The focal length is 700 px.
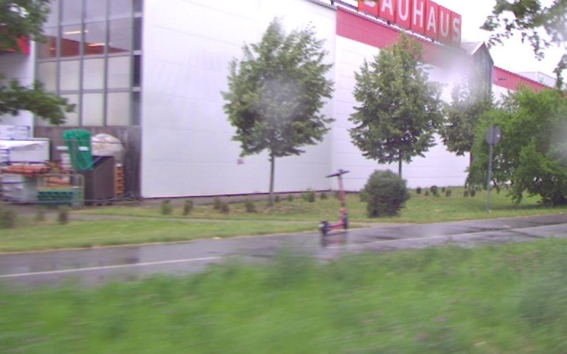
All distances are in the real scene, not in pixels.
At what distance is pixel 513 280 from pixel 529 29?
29.4 ft

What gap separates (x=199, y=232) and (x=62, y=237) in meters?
2.61

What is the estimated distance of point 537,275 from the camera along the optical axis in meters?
7.41

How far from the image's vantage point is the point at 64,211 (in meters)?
20.1

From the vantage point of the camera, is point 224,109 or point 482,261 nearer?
point 482,261

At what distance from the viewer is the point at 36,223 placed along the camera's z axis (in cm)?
1732

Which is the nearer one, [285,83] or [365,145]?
[285,83]

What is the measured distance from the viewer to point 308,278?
7318mm

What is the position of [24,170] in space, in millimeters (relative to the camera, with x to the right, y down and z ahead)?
(-8130, -207, 22800)

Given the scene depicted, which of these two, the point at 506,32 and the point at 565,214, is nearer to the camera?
the point at 506,32

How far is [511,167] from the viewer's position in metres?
29.1

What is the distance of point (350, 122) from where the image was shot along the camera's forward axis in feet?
116

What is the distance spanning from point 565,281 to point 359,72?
29714 millimetres

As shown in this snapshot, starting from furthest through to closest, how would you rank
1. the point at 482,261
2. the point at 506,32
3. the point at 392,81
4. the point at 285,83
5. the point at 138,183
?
the point at 392,81, the point at 138,183, the point at 285,83, the point at 506,32, the point at 482,261

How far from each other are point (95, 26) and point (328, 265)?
2499 centimetres

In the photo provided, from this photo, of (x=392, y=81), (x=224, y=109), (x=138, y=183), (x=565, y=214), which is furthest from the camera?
(x=392, y=81)

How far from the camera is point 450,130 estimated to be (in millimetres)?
37057

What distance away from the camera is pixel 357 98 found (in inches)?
1279

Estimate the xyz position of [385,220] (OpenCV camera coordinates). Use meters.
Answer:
(2.53, 1.04, 17.06)

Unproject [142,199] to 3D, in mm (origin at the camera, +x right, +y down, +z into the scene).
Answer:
(-4828, 740, 24692)

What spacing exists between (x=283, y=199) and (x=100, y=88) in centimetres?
797

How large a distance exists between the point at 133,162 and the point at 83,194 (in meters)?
2.47

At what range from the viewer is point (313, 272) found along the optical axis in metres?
7.54
